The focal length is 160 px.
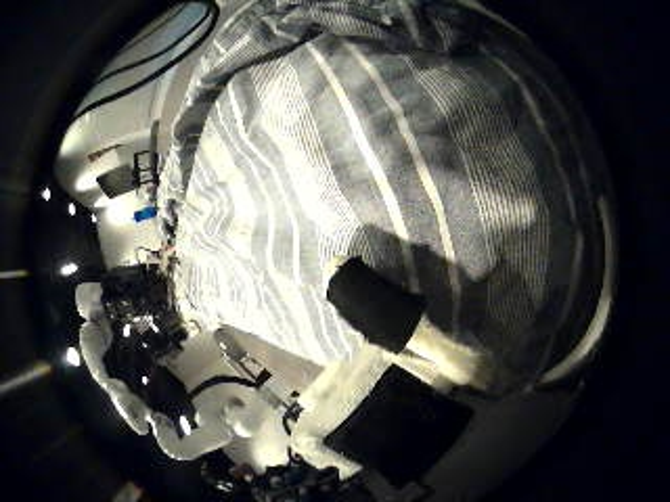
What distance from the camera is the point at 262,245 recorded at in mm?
80

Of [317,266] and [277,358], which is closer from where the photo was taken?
[317,266]

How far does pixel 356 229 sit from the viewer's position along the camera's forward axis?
6.6 cm

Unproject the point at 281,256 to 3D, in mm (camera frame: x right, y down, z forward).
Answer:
(-24, 5, 76)

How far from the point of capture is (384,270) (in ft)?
0.225

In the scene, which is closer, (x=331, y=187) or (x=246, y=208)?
(x=331, y=187)

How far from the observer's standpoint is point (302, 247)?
76 mm

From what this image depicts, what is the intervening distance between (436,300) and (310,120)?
9.0 cm

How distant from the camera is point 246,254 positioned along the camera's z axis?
0.281 ft

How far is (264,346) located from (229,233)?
25.8cm

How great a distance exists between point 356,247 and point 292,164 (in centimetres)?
4.7

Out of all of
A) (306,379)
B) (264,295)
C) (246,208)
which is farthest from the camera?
(306,379)

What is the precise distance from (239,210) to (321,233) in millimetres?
66

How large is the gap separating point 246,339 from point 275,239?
15.80 inches

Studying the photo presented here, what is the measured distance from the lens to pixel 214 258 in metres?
0.167

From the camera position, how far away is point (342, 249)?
7.1 centimetres

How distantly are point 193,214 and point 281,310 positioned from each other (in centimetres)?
13.2

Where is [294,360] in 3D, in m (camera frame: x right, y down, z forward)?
(-0.050, 0.164, 0.195)

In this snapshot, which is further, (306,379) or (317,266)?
(306,379)

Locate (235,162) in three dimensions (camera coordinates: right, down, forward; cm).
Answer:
(-5.6, -5.1, 7.9)

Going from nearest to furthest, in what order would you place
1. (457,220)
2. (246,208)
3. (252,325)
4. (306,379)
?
(457,220) → (246,208) → (252,325) → (306,379)

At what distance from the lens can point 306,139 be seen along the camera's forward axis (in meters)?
0.055

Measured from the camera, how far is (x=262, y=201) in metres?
0.085
